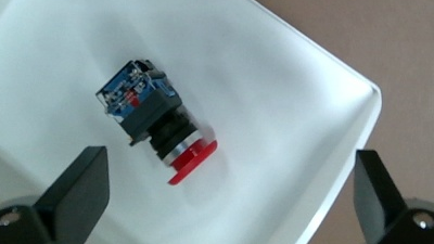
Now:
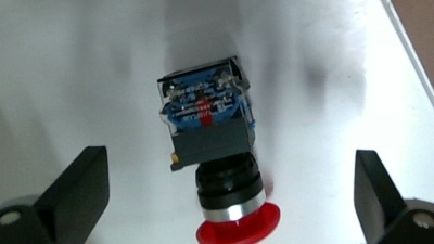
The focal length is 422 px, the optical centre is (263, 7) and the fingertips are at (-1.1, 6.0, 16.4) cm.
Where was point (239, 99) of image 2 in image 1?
[148, 79]
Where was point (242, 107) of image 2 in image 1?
[153, 84]
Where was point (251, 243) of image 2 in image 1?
[197, 163]
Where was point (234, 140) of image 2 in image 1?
[157, 105]
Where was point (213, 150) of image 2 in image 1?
[148, 118]
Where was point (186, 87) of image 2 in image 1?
[113, 89]
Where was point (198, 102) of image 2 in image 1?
[124, 94]
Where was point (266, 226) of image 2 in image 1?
[204, 149]
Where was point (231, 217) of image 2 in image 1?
[179, 153]
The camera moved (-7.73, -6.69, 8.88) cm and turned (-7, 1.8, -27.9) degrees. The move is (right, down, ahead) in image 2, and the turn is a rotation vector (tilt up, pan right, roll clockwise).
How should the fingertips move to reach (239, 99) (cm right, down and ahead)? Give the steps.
Match in image 1: (148, 79)
Lens distortion: small
With the camera's turn undone = (148, 79) rotated by (7, -1.8, 27.9) degrees = (127, -36)
Parallax in y = -36 - 99 = -135 px
Pixels from centre = -36 - 7 = -43 px
Depth = (focal length × move down - pixels from centre × move ahead) / parallax = (422 × (-6.69) - (-43) × 8.88) / (-135) = (-2823.18 - (-381.84)) / (-135) = -2441.34 / (-135) = 18.1 cm
Right of the camera = (x - centre x) × depth / focal length = (239 - 263) × 18.1 / 422 = -1.0 cm
Down from the camera = (y - centre y) × depth / focal length = (99 - 7) × 18.1 / 422 = 3.9 cm
From the fingertips = (right, down, depth) - fingertips = (-1.0, 3.9, 18.1) - (-1.1, 6.0, 16.4) = (0.1, -2.1, 1.7) cm
Between the fingers? no
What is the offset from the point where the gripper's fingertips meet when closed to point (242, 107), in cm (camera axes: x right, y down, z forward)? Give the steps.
Match in image 1: (153, 84)
Lens distortion: small
With the camera's turn undone = (153, 84) rotated by (7, -1.8, 27.9) degrees = (129, -29)
Parallax in y = -29 - 107 = -136 px
Pixels from centre = -29 - 7 = -36 px
Depth = (focal length × move down - pixels from centre × move ahead) / parallax = (422 × (-6.69) - (-36) × 8.88) / (-136) = (-2823.18 - (-319.68)) / (-136) = -2503.5 / (-136) = 18.4 cm
Right of the camera = (x - centre x) × depth / focal length = (242 - 263) × 18.4 / 422 = -0.9 cm
Down from the camera = (y - centre y) × depth / focal length = (107 - 7) × 18.4 / 422 = 4.4 cm
From the fingertips = (right, down, depth) - fingertips = (-0.9, 4.4, 18.4) - (-1.1, 6.0, 16.4) = (0.2, -1.6, 2.0) cm
Between the fingers? no
